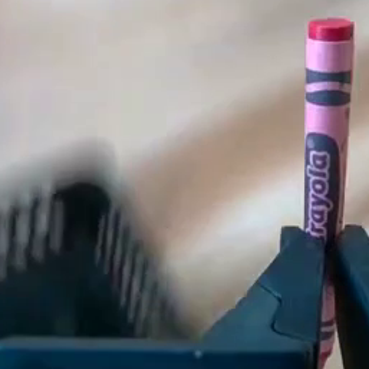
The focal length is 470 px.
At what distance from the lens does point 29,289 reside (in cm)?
20.1

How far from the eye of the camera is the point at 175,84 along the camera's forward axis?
23.3cm

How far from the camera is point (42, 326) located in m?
0.200

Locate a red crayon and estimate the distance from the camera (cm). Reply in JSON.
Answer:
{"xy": [323, 122], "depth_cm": 8.6}

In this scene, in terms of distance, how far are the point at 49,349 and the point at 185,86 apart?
20.6 centimetres

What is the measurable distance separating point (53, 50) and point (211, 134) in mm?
81

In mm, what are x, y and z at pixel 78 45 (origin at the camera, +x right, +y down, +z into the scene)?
(-48, -65, 230)

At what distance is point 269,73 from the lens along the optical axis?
0.797 ft

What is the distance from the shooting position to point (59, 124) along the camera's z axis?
220 millimetres

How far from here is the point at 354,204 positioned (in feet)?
0.763

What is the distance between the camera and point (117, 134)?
0.223 m

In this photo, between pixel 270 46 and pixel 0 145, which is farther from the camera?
pixel 270 46

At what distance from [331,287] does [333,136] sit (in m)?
0.029

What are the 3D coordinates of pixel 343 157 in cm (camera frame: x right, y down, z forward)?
(3.2, -0.5, 9.0)

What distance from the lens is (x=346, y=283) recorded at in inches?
3.04

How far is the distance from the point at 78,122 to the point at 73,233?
50 mm

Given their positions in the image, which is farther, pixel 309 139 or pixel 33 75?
pixel 33 75

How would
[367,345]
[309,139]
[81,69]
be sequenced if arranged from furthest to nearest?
1. [81,69]
2. [309,139]
3. [367,345]
